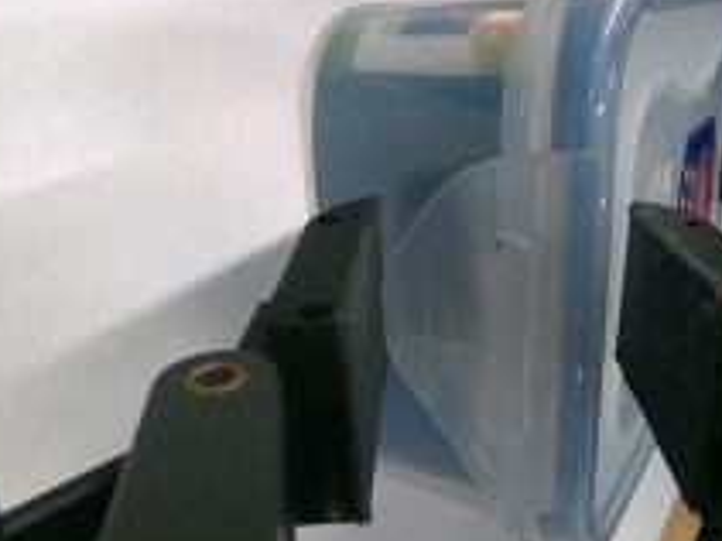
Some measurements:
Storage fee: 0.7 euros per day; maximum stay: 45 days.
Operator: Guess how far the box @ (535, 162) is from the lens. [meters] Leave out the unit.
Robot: 0.106
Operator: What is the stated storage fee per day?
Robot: The stated storage fee is 0.7 euros per day.
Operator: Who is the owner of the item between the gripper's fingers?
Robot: The photo cannot show that.
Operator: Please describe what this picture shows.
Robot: The picture shows a translucent plastic container with a clear side latch and a blue seal, positioned between the two black fingers of a gripper against a pale background.
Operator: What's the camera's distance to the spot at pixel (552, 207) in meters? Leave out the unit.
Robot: 0.105
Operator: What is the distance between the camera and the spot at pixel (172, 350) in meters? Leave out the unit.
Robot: 0.148
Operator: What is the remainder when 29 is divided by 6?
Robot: The remainder is 5.
